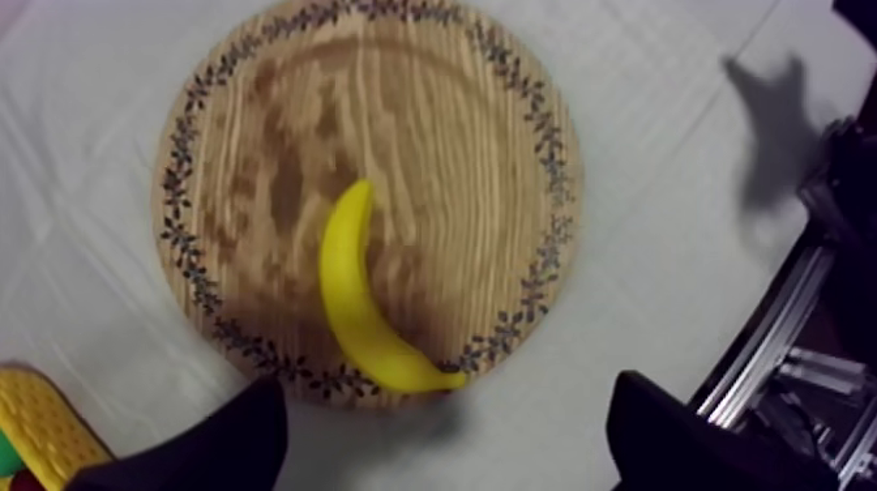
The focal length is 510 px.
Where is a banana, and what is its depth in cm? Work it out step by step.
Location: (360, 299)
Edge pixels: (329, 214), (419, 393)
Apparent span = sqrt((419 - 329)^2 + (393 - 214)^2) = 200 px
Real span: about 13.9 cm
Distance from the camera = focal length * real span / apparent span = 510 * 13.9 / 200 = 35.4 cm
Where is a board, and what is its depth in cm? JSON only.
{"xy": [431, 170], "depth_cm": 35.9}
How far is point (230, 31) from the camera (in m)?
0.357
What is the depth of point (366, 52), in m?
0.360
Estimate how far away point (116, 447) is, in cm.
34.9
